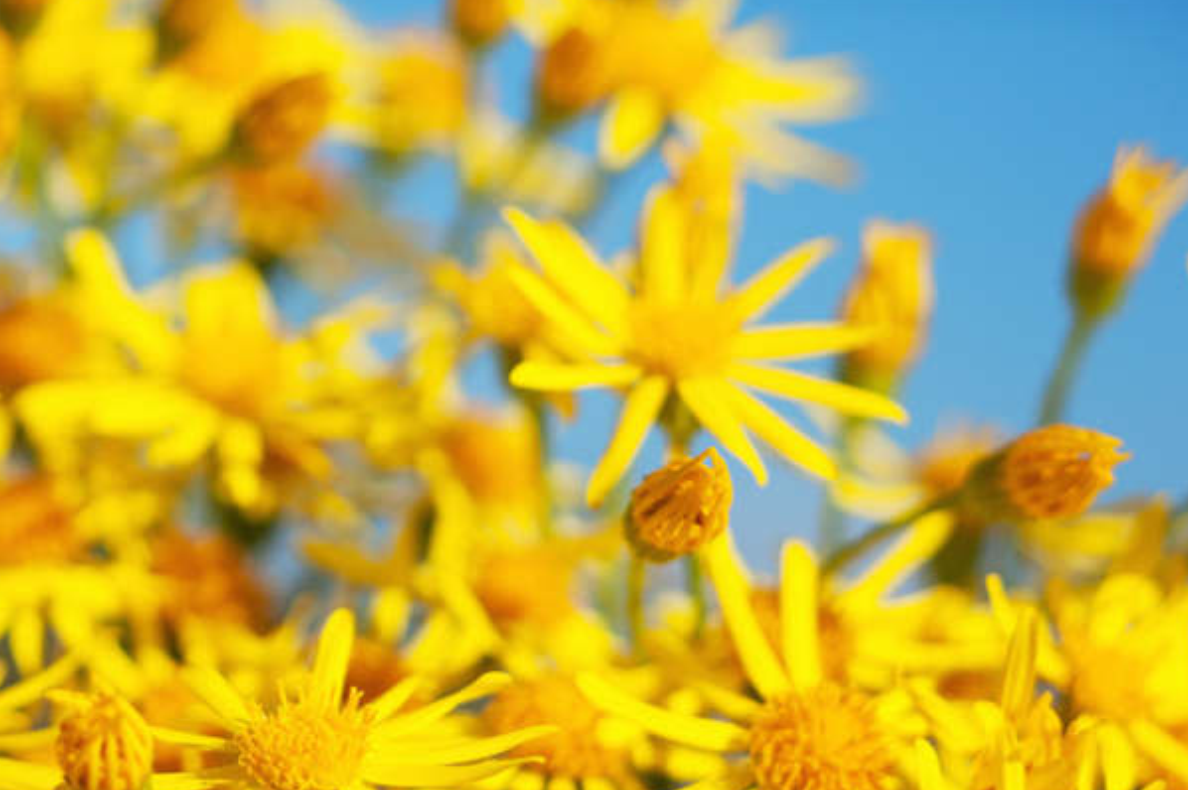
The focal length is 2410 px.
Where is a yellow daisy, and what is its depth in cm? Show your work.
Location: (682, 340)
Edge pixels: (515, 272), (904, 419)
Size in the image = √((904 − 515)² + (419 − 272)²) = 416 px
Real size ≈ 2.4 cm
Depth = focal length × real size / size in the image = 2410 × 2.4 / 416 = 13.9 cm
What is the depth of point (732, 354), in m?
0.142
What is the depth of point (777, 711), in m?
0.126
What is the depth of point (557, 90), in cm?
18.6
